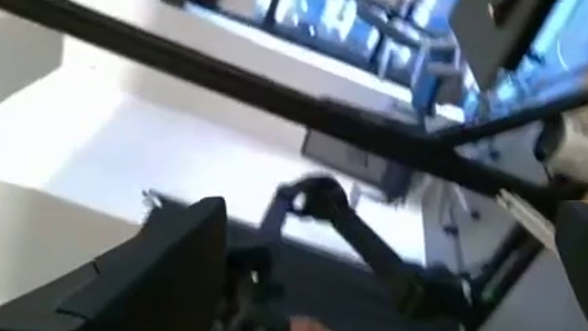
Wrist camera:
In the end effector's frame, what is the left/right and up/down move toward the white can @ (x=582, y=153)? Right: 21.5 centimetres, then down: 14.1 centimetres
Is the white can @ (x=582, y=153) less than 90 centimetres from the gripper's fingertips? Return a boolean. True
